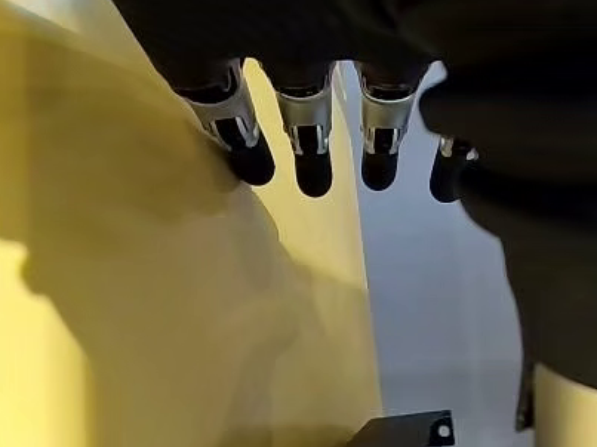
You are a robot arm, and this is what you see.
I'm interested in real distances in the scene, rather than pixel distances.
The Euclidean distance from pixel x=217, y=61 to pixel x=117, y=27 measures 40 mm.
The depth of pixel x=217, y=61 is 107 mm.
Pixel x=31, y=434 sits 80 mm from the camera.
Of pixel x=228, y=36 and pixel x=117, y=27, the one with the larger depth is pixel x=117, y=27.
